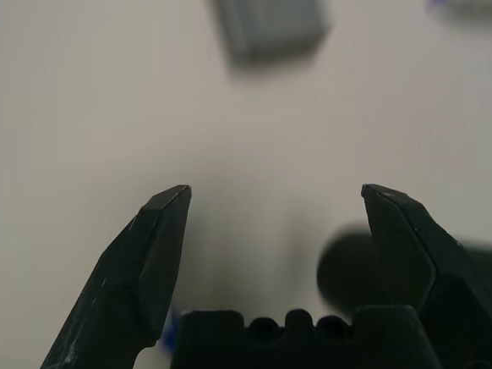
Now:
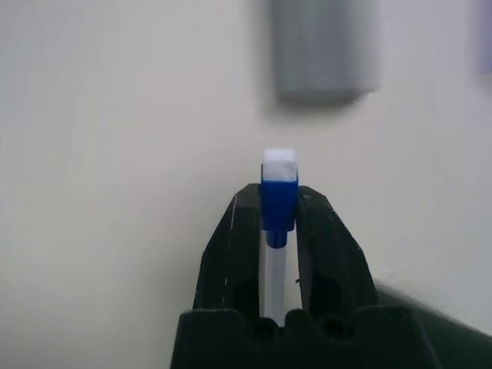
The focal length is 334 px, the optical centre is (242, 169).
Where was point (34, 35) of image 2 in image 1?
out of view
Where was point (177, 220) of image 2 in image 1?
hidden
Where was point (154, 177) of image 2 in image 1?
[142, 154]
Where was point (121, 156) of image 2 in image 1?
[101, 137]
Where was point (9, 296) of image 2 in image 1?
[7, 313]
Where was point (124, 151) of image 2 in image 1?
[104, 132]
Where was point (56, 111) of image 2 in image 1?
[15, 97]
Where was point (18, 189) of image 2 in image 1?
out of view
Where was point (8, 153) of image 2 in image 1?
out of view
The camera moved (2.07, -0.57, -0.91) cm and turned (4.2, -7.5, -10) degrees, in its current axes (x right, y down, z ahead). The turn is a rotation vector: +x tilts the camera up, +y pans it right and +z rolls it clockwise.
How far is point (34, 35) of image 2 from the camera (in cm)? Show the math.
Same point in image 1: out of view, so can't triangulate
Estimated depth: about 16.2 cm
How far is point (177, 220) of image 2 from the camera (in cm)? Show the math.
Same point in image 1: hidden, so can't triangulate
Estimated depth: about 18.2 cm
